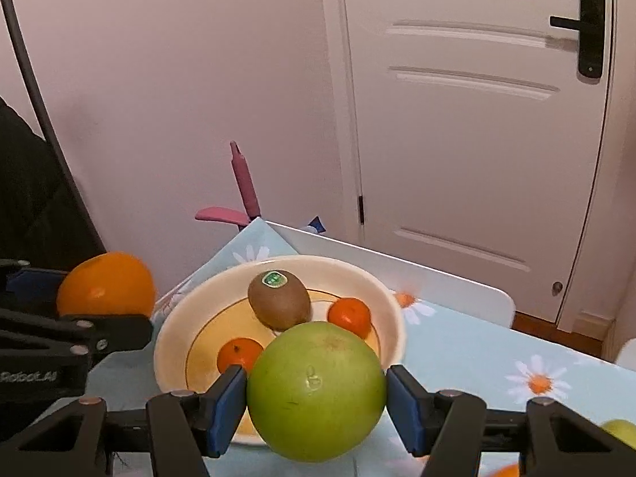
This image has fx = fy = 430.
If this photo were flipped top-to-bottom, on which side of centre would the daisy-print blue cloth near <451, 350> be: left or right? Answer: right
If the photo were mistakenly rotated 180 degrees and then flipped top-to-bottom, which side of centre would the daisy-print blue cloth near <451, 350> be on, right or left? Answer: left
